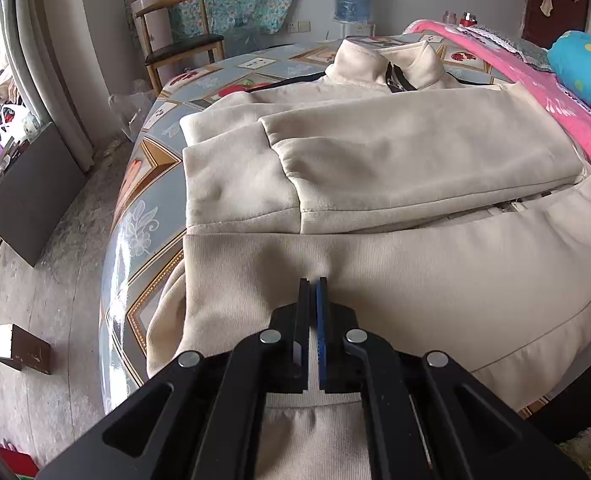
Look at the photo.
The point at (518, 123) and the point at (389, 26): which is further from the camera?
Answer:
The point at (389, 26)
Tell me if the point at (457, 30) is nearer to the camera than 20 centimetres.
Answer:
No
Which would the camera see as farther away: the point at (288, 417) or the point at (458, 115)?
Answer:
The point at (458, 115)
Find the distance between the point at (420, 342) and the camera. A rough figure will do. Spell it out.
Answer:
Eleven centimetres
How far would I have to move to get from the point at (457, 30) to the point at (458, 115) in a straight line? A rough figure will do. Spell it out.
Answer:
Sixty-eight centimetres
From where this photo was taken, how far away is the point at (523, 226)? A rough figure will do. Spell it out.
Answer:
Thirteen centimetres
